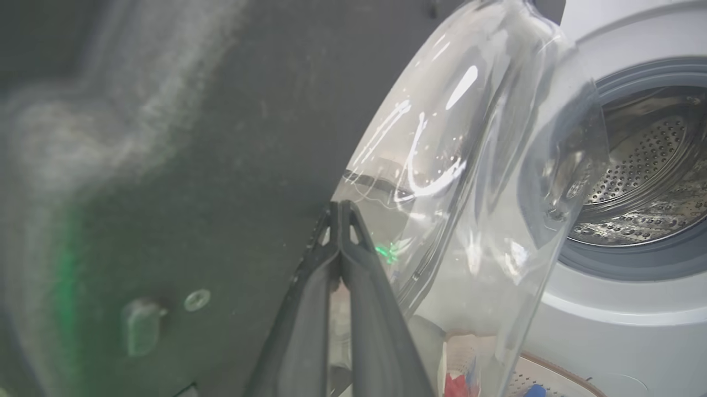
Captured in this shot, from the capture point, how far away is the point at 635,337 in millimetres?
441

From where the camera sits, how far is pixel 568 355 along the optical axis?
1.696ft

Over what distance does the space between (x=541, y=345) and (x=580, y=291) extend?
5.98 inches

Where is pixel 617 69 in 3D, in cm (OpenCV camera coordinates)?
(34.8, -16.0, 33.5)

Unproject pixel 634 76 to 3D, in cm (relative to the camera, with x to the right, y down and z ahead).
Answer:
(36.8, -14.9, 33.0)

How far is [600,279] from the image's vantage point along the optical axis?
448 mm

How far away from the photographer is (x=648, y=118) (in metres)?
0.350

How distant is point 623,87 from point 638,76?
20 millimetres

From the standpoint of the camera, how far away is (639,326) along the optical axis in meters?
0.431

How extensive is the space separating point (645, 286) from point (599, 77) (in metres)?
0.356

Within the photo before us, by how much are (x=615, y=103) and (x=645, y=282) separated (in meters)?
0.306

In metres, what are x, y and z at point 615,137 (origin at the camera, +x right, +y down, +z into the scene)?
(0.390, -0.078, 0.382)

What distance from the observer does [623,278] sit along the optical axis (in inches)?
16.93

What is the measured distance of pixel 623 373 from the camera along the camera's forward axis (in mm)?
480

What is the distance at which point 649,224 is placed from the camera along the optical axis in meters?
0.405

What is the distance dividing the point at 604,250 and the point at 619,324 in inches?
5.23

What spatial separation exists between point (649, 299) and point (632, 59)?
0.392 metres

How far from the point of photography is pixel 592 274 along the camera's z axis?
450mm
